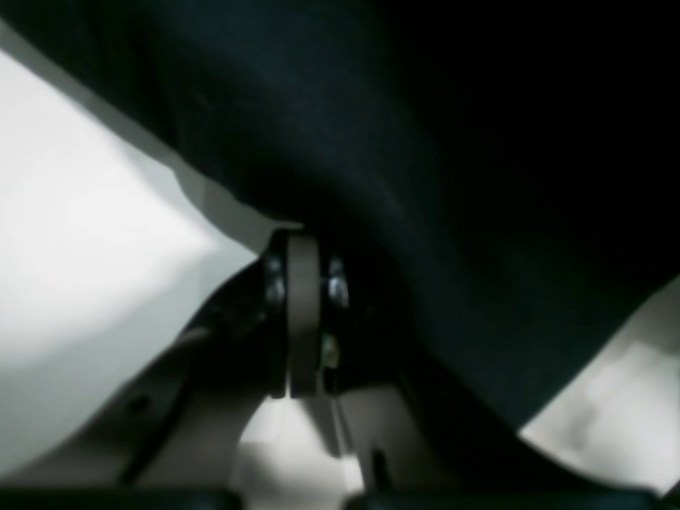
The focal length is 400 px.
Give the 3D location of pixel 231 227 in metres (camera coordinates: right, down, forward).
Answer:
(-0.037, -0.010, 0.131)

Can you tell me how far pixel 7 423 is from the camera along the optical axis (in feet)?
0.361

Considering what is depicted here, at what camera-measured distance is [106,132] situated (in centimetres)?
12.0

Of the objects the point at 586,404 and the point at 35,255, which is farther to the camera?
the point at 586,404

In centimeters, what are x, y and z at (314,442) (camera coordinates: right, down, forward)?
(-0.9, 6.7, 14.1)

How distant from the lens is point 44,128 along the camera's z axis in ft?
0.378

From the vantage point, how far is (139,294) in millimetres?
121

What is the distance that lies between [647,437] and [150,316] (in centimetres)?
20.3

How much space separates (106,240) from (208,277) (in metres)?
0.034

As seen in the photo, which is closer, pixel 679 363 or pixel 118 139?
pixel 118 139

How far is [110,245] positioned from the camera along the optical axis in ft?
0.391

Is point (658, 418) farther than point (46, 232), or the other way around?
point (658, 418)

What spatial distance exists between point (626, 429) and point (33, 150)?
24.5 centimetres

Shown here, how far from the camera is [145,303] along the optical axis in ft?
0.400

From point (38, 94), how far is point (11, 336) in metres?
0.076

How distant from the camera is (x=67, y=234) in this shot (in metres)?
0.116

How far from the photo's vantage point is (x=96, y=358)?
0.117m

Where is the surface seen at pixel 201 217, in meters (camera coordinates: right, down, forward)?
(-0.046, -0.013, 0.128)

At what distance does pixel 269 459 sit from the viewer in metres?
0.137
